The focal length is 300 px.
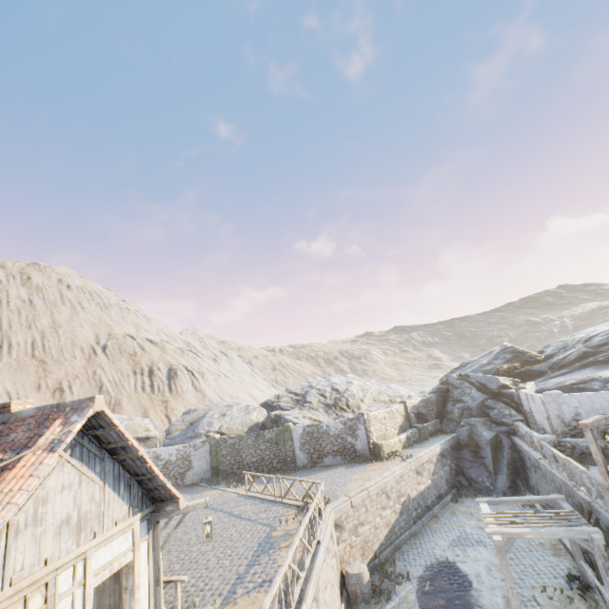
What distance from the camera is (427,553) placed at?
15.3m

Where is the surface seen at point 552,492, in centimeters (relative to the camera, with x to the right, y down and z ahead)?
(1235, 936, 1517)

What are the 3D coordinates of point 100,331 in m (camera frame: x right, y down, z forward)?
(-43.03, 5.72, 64.19)

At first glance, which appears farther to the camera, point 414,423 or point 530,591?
point 414,423

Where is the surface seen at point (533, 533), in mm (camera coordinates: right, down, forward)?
(7557, 7557, 10055)

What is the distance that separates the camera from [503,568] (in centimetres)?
1016

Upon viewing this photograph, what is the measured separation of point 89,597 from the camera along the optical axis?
634 centimetres

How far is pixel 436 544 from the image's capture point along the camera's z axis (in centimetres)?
1589

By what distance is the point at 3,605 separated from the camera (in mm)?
5012

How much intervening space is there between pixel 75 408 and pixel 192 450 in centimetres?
2095

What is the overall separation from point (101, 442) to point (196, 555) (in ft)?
27.0

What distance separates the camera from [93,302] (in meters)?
74.6

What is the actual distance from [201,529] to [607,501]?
15933 mm

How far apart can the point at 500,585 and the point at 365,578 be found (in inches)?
211

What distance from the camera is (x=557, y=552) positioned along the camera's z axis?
13680 millimetres

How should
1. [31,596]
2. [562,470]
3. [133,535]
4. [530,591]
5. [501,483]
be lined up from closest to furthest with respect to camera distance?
1. [31,596]
2. [133,535]
3. [530,591]
4. [562,470]
5. [501,483]

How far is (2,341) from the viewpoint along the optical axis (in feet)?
161

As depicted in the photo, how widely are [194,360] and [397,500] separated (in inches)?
2248

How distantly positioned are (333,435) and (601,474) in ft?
51.6

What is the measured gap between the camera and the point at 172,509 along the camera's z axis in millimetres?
8305

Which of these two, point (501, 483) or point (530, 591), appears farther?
point (501, 483)

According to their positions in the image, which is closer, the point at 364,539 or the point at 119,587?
the point at 119,587

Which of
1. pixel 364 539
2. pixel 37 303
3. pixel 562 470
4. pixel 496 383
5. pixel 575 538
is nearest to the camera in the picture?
pixel 575 538
